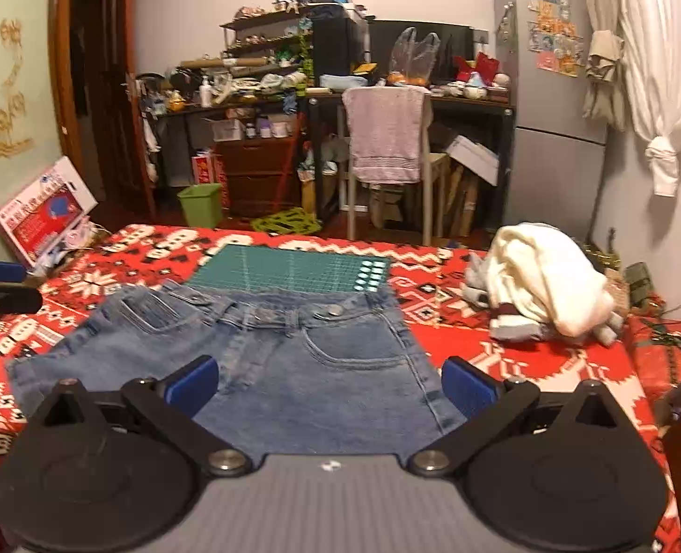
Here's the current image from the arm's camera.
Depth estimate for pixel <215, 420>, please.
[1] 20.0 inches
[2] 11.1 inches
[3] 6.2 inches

2

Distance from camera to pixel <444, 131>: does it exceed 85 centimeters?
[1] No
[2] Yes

2

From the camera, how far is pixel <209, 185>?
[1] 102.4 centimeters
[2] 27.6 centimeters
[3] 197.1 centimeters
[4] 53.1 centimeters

3

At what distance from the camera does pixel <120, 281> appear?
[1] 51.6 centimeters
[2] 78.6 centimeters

1

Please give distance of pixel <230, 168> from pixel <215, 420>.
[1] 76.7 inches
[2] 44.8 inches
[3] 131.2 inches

1

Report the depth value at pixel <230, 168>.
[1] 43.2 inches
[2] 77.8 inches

2

